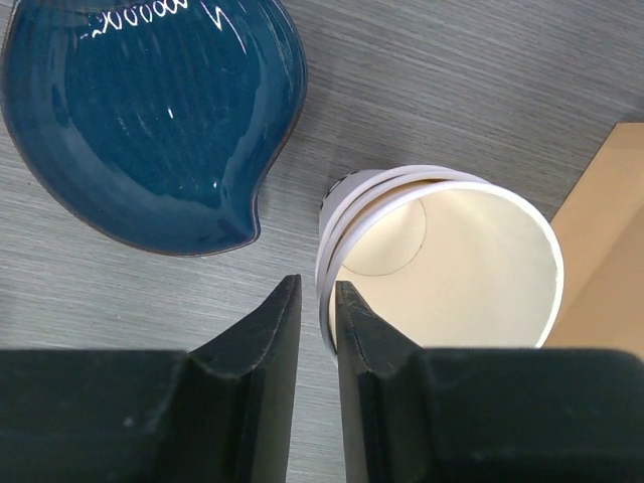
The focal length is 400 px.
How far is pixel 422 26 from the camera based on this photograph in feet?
0.804

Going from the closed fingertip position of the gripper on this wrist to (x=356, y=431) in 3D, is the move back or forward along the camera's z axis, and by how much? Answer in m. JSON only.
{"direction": "back", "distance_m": 0.090}

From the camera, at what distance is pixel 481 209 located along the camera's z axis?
0.612 ft

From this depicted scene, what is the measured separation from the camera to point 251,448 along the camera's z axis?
6.2cm

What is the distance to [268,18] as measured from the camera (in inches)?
8.21

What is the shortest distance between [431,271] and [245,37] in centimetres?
17.3

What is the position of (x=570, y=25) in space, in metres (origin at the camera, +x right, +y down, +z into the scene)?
(0.161, -0.141, 0.255)

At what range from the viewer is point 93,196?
22.7 cm

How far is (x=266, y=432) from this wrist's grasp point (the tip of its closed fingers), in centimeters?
8.9

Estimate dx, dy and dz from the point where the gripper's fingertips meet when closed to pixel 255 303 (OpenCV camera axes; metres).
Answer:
(-0.047, 0.027, 0.136)

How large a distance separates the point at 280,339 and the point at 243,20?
0.627ft

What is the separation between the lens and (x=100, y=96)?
0.219m

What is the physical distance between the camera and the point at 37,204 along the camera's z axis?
0.248 meters

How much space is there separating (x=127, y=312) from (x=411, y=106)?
0.240 meters

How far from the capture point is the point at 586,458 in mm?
29

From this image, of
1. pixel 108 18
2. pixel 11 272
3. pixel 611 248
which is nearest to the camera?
pixel 108 18

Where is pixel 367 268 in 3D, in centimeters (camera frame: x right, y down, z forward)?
(3.0, 1.9, 27.0)

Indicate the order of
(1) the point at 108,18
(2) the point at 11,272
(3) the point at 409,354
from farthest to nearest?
(2) the point at 11,272, (1) the point at 108,18, (3) the point at 409,354

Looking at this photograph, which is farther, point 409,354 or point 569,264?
point 569,264

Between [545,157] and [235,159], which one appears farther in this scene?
[545,157]

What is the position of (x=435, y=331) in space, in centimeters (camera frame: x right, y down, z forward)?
(5.9, 4.8, 20.8)

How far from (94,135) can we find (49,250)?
8.8 centimetres

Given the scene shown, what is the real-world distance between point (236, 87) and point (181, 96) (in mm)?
33

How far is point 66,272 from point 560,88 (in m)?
0.357

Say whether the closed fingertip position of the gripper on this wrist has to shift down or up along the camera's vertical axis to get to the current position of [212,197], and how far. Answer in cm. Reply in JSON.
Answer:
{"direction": "up", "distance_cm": 4.5}

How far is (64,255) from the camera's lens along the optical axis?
259 millimetres

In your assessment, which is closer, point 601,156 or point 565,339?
point 565,339
